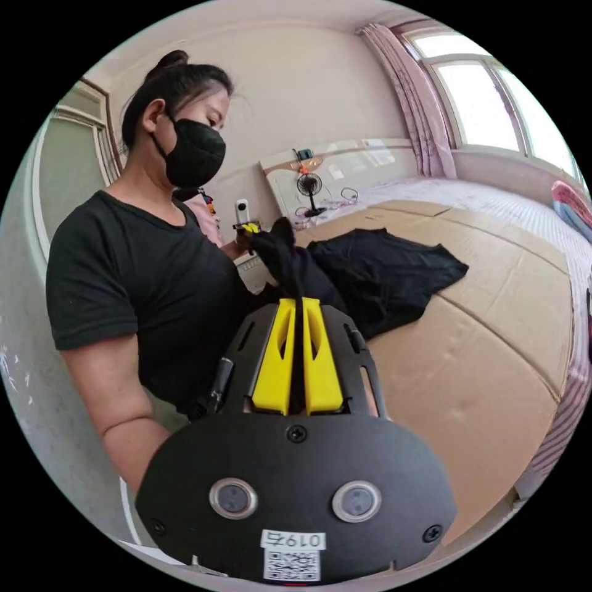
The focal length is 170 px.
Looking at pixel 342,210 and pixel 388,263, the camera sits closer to pixel 388,263.
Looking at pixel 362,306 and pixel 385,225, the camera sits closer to pixel 362,306.
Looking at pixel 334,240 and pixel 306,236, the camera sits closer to pixel 334,240.
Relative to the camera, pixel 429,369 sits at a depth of 0.218 meters.
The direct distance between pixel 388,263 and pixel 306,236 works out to 0.597 meters.
